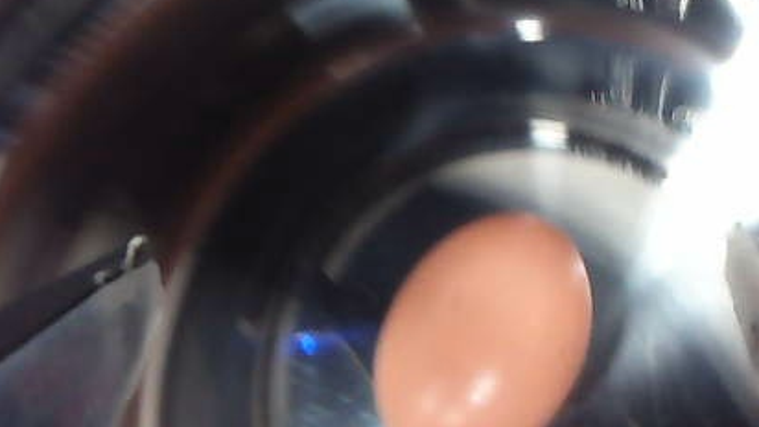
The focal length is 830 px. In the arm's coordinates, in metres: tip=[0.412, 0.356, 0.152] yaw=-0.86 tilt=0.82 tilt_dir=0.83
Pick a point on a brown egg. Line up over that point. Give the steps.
Brown egg: pixel (483, 339)
Going straight down, the gripper lands at: (472, 312)
Gap right in the picture ≈ 0.002 m
Gap up in the picture ≈ -0.005 m
Picture right, in the arm's axes = (cos(yaw), sin(yaw)) = (cos(-0.86), sin(-0.86)) = (0.652, -0.758)
Picture up, in the arm's axes = (-sin(yaw), cos(yaw)) = (0.758, 0.652)
Move = gap right × picture right + gap up × picture up = 0.002 × (0.652, -0.758) + (-0.005) × (0.758, 0.652) = (-0.002, -0.005) m
Target = tip + move = (0.412, 0.356) + (-0.002, -0.005) = (0.410, 0.351) m
Length of the move = √((-0.002)² + (-0.005)²) = 0.005 m
Lined up before moving (within 0.02 m)? 0.005 < 0.02, so yes
